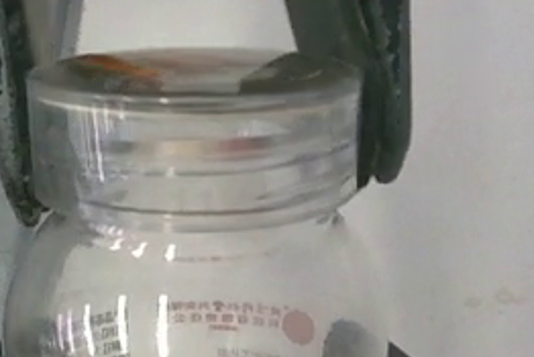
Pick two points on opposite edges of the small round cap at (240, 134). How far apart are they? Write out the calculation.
Physical span ≈ 3.6 cm
Edges: (31, 134), (355, 134)
Span in the image = 355 − 31 = 324 px
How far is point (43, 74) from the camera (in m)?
0.09
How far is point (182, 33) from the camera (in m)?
0.41
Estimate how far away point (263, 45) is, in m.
0.39
